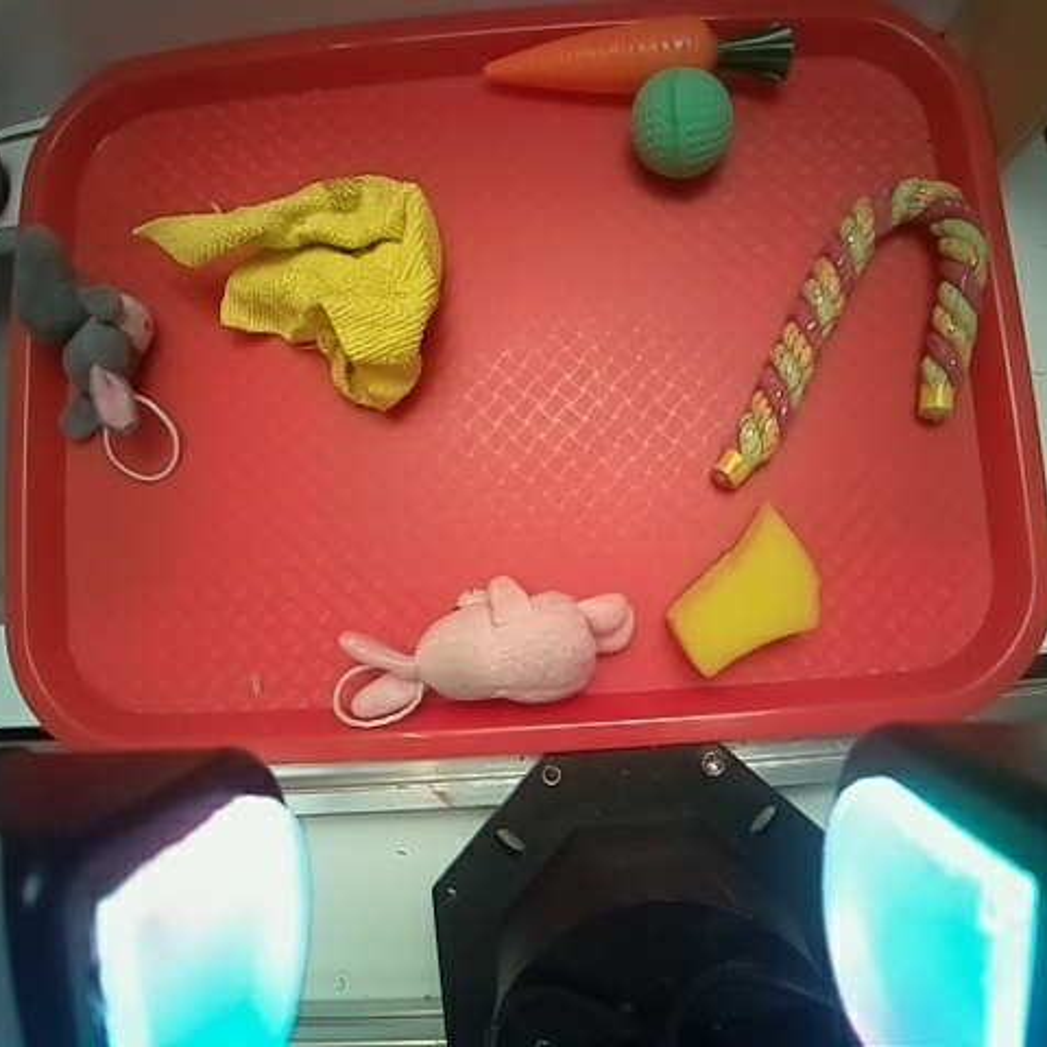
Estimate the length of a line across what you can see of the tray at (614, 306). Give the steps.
Actual size ~ 42.8 cm
Edge pixels: (12, 413), (1024, 350)
Size in the image = sqrt((1024 - 12)**2 + (413 - 350)**2) = 1014 px
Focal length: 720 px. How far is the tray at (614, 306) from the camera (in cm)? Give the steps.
Depth = focal length * actual size / size in the image = 720 * 42.8 / 1014 = 30.4 cm
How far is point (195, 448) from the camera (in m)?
0.31
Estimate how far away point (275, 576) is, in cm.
30.2
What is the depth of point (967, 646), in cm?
29.4
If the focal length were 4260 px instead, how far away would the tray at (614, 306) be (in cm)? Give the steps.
Depth = focal length * actual size / size in the image = 4260 * 42.8 / 1014 = 179.8 cm
